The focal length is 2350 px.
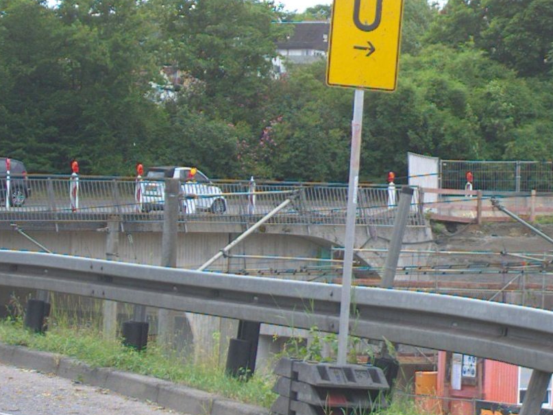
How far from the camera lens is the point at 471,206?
72.3 meters

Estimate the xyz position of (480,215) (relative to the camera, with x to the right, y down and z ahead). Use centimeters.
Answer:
(653, 24, 7526)

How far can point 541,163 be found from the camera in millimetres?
76474

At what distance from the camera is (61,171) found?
76483 mm

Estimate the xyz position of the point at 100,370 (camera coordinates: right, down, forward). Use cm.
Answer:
(-124, 114, 1650)

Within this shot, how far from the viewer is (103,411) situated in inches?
587

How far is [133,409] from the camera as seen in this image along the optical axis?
15090 mm

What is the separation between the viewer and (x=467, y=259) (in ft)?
231

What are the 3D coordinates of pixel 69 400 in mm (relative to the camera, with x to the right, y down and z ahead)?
(-1367, 1268, 15470)

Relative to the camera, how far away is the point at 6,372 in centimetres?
1756

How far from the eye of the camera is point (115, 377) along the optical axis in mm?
16283

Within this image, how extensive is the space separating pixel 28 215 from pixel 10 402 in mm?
47147

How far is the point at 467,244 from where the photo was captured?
71.1 m
